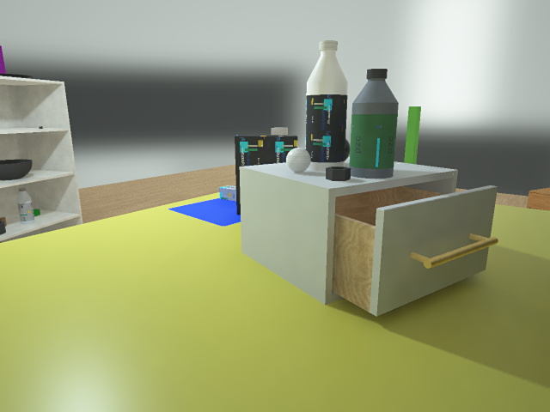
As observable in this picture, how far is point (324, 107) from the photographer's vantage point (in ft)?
2.007

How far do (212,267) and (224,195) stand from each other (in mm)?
531

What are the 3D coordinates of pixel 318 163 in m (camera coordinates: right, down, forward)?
(0.074, -0.073, 0.637)

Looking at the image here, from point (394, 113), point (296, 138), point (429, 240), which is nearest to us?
point (429, 240)

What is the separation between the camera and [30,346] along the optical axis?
0.438 metres

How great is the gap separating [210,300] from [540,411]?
15.66 inches

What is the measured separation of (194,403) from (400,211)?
12.23 inches

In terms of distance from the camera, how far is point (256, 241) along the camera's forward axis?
0.675 meters

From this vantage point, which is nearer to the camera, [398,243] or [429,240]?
[398,243]

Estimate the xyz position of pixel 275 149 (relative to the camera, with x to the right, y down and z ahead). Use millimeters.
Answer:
(1, -145, 960)

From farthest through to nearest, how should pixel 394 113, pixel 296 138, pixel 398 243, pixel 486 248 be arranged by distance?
pixel 296 138 > pixel 486 248 > pixel 394 113 > pixel 398 243

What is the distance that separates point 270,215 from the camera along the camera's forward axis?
0.623 m

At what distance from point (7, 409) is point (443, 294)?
1.803 feet

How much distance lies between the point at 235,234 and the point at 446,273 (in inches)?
17.69

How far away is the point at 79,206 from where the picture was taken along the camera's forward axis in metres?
2.006

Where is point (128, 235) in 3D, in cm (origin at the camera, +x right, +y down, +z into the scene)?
(-32.9, 6.7, 83.3)

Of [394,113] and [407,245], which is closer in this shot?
[407,245]

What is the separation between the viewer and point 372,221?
2.606 ft

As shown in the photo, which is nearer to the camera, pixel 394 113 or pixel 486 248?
pixel 394 113

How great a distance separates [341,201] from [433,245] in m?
0.261

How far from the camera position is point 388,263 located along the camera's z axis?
1.528ft

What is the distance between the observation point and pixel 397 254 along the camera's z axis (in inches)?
18.57

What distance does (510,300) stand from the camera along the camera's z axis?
541 mm
